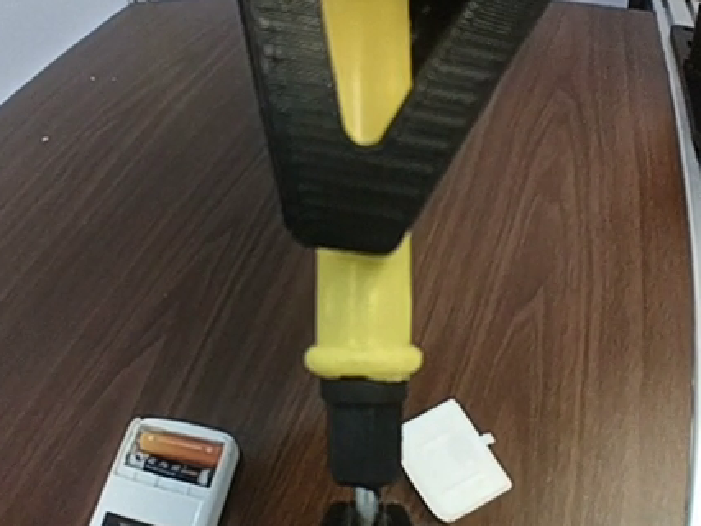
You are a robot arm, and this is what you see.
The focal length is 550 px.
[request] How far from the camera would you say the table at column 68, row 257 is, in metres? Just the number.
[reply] 0.348
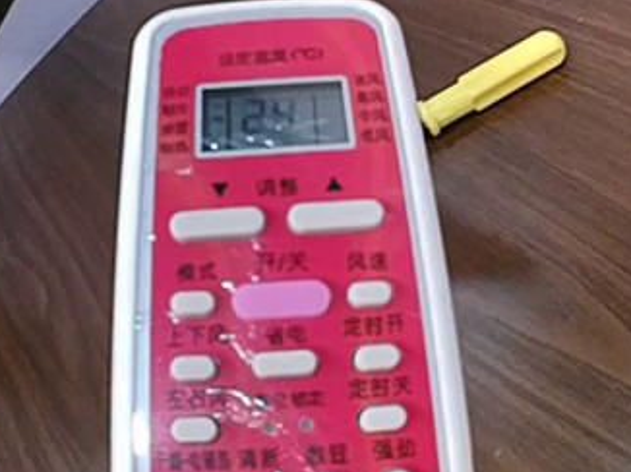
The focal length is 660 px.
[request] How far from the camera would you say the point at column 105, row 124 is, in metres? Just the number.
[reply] 0.478
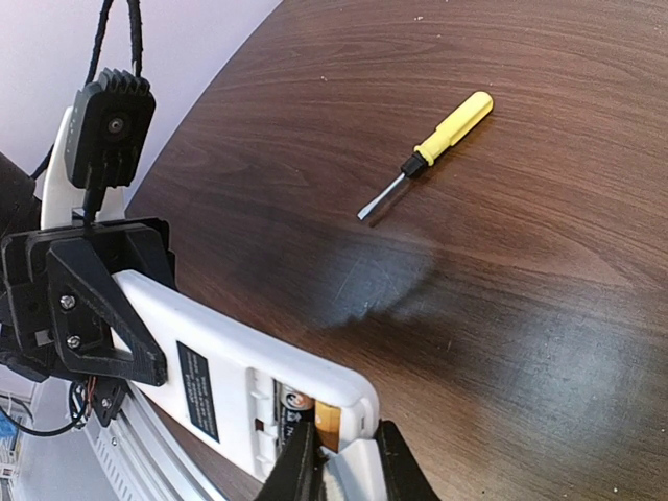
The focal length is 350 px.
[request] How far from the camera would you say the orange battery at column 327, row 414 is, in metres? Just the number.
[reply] 0.079
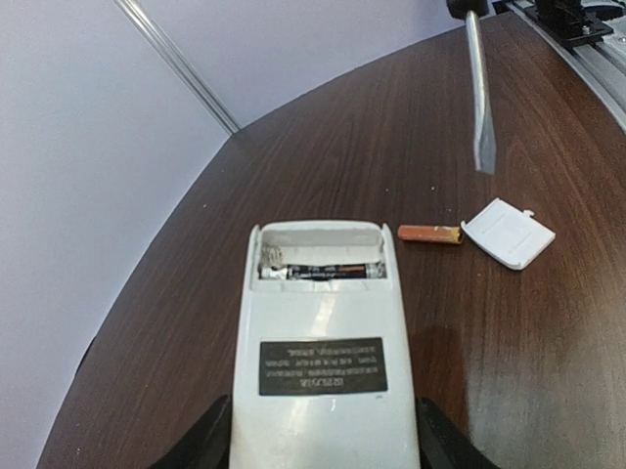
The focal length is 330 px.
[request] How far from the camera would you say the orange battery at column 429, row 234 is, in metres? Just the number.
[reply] 0.196
